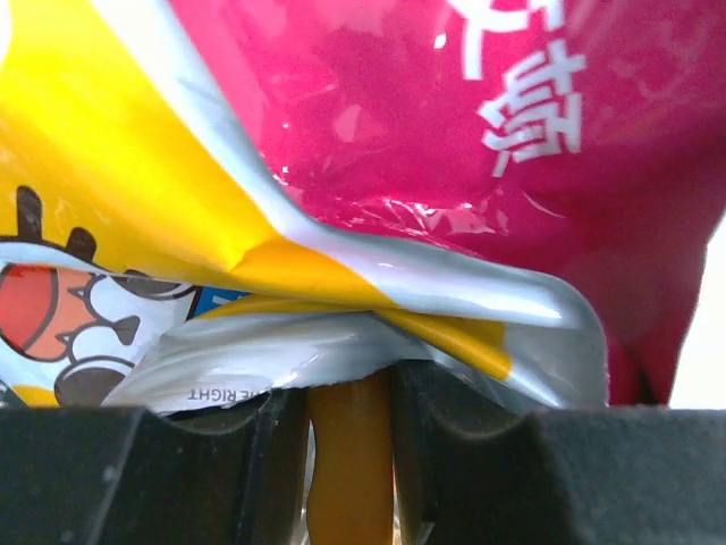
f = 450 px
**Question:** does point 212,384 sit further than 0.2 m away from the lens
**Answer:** No.

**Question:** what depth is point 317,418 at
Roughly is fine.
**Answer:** Roughly 0.12 m.

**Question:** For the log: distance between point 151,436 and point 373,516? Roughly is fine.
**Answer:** Roughly 0.09 m.

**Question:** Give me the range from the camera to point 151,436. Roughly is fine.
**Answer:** Roughly 0.03 m.

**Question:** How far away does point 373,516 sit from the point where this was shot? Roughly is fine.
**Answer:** Roughly 0.11 m.

